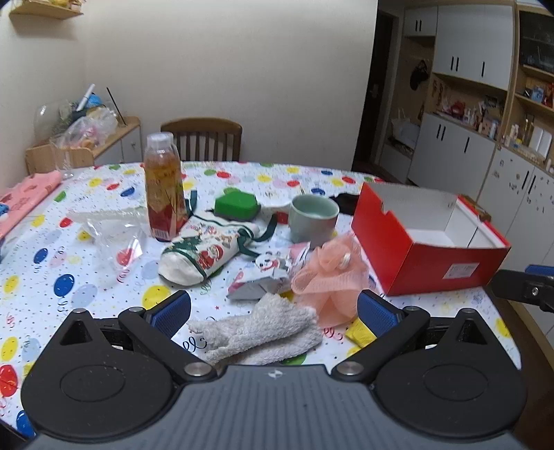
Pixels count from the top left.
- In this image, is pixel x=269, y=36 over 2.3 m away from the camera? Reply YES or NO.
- NO
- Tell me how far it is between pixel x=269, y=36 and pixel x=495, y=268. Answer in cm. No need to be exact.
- ~133 cm
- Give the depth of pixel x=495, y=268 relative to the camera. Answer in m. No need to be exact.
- 0.36 m or so.
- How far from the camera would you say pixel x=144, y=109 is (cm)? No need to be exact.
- Roughly 113 cm.
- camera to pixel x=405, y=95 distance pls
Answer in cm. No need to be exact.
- About 255 cm from the camera.
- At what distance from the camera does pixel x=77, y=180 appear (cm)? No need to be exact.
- It's roughly 60 cm from the lens.
